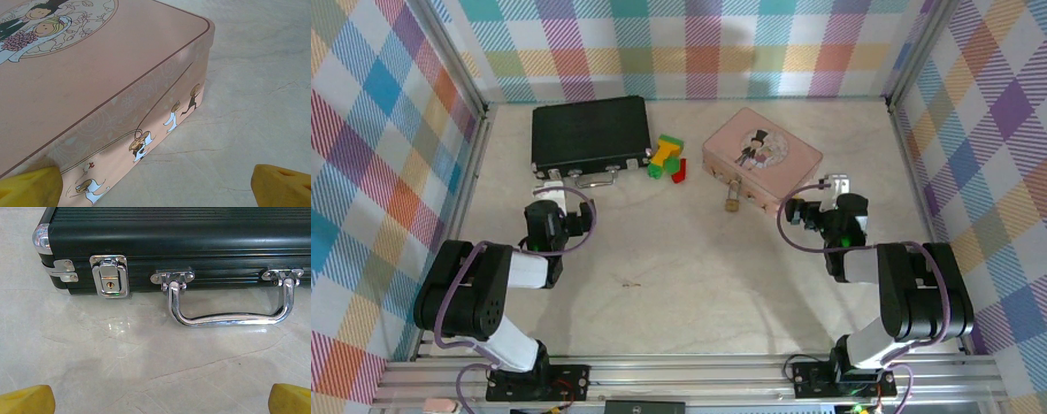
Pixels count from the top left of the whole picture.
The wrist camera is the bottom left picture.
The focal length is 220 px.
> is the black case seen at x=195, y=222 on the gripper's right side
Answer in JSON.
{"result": true}
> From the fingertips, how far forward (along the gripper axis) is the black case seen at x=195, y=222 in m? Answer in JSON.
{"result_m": 0.105}
